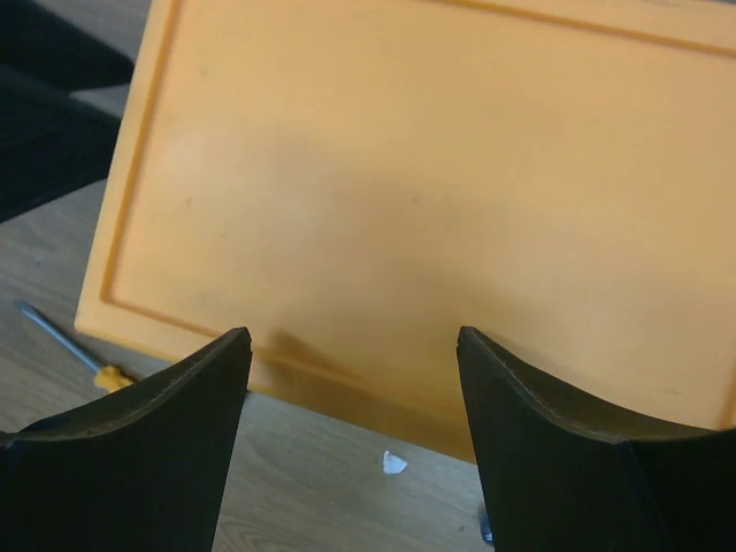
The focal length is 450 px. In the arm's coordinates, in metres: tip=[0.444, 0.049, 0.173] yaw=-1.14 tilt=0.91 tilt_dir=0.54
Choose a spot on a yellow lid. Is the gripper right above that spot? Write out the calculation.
Yellow lid: pixel (437, 173)
Spot straight below the gripper: (357, 335)
Error right in the picture: about 0.029 m
Error up in the picture: about 0.055 m
Picture right, in the arm's axes = (cos(yaw), sin(yaw)) = (cos(-1.14), sin(-1.14)) = (0.418, -0.909)
Picture up, in the arm's axes = (-sin(yaw), cos(yaw)) = (0.909, 0.418)
Move = error right * picture right + error up * picture up = 0.029 * (0.418, -0.909) + 0.055 * (0.909, 0.418) = (0.062, -0.003) m
Target = tip + move = (0.444, 0.049) + (0.062, -0.003) = (0.506, 0.046) m
Length of the move = sqrt(0.062^2 + (-0.003)^2) = 0.062 m
Lined up (within 0.02 m)? 0.062 >= 0.02, so no
